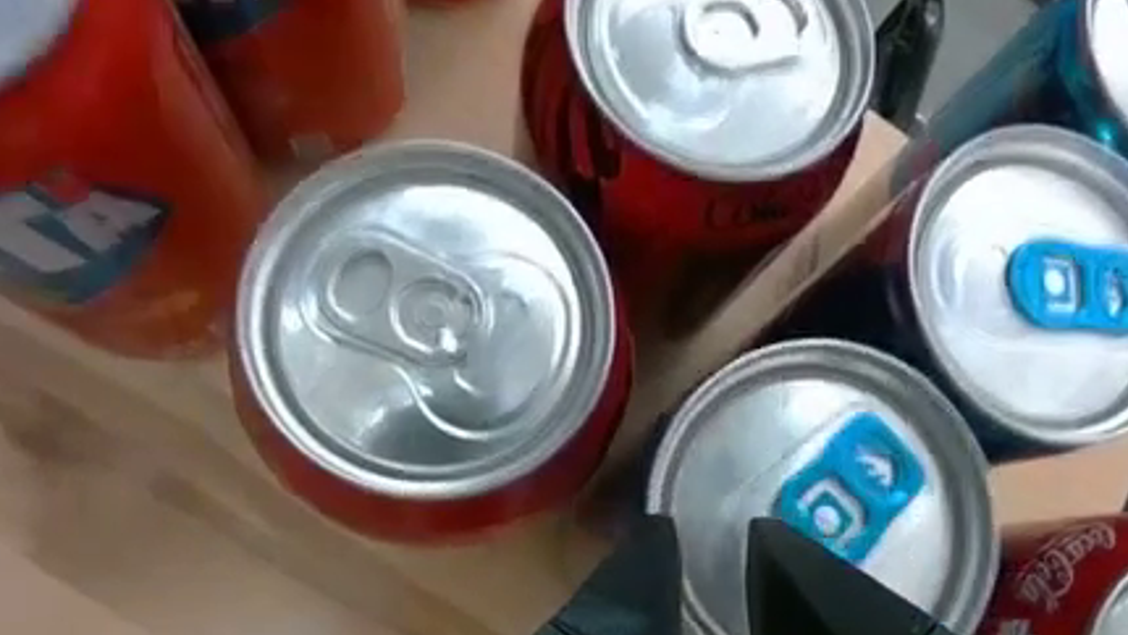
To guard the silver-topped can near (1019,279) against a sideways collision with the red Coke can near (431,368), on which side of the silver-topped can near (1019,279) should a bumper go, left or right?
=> left
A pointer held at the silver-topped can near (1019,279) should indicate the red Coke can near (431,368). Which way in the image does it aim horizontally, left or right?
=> left
